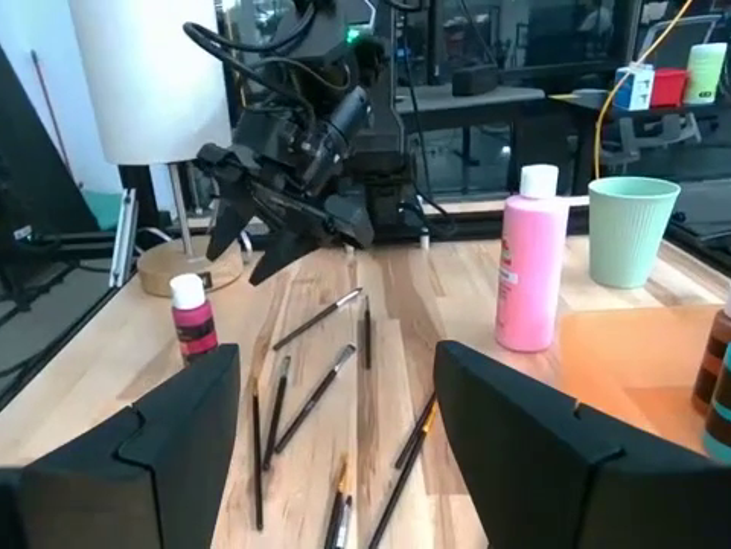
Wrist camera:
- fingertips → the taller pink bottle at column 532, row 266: 35.5 centimeters.
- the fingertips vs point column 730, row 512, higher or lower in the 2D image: Higher.
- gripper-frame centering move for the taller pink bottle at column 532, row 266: Right: 18.4 centimeters; down: 8.2 centimeters.
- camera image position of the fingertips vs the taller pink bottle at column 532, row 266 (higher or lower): Lower.
